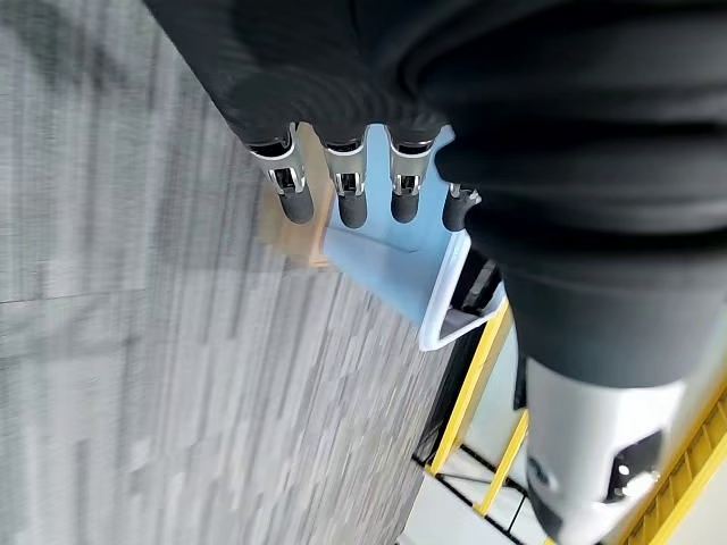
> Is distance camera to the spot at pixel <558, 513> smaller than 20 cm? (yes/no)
yes
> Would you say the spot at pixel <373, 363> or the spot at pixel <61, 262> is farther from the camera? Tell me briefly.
The spot at pixel <373, 363>, I'd say.
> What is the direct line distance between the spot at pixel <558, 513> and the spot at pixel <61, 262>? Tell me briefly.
That's roughly 58.5 cm.
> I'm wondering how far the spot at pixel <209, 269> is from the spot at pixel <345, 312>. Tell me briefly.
Somewhere around 44.2 cm.
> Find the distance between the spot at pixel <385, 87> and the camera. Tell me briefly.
About 7.3 cm.
